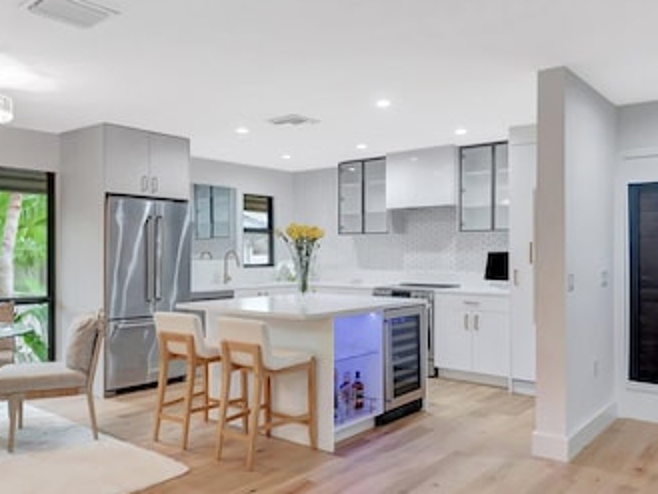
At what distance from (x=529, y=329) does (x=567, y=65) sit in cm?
260

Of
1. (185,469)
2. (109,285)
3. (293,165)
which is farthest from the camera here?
(293,165)

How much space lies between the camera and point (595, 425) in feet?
14.1

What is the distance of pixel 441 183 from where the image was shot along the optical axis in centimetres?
674

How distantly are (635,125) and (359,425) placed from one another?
10.4ft

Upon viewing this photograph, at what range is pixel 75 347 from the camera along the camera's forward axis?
4.20 meters

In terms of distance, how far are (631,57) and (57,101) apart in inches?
158

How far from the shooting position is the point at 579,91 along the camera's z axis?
13.3 feet

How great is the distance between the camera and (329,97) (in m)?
4.58

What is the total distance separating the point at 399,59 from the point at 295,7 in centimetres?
98

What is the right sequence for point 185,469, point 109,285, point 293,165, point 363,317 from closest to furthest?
point 185,469
point 363,317
point 109,285
point 293,165

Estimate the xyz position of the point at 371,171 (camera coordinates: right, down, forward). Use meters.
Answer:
(0.52, -0.94, 7.53)

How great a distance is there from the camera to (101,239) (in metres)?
5.48

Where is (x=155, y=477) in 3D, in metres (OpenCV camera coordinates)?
(-1.02, 1.35, 3.52)

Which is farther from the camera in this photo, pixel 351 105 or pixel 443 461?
pixel 351 105

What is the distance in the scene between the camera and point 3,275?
18.6 ft

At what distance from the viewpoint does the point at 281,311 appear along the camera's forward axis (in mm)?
4036

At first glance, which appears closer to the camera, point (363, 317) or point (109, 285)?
point (363, 317)

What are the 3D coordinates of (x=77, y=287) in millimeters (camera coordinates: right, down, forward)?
(-2373, 379, 5656)

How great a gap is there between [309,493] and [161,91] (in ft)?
9.63

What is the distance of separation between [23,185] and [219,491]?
3867mm

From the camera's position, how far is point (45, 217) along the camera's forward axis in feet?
19.3

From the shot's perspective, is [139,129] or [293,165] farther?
[293,165]
